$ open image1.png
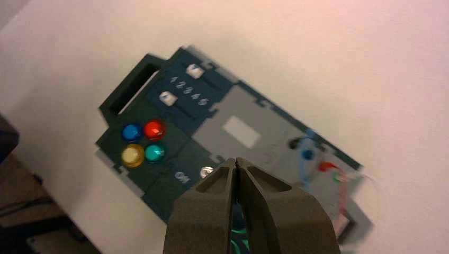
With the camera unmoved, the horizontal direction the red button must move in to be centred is right.
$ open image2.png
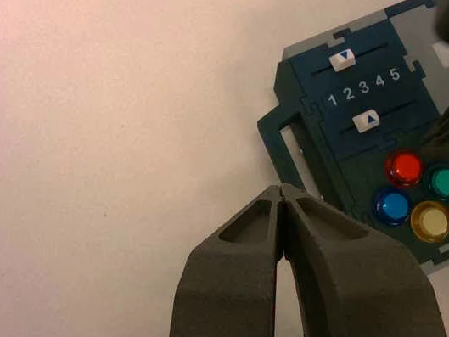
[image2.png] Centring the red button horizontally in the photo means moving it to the left.
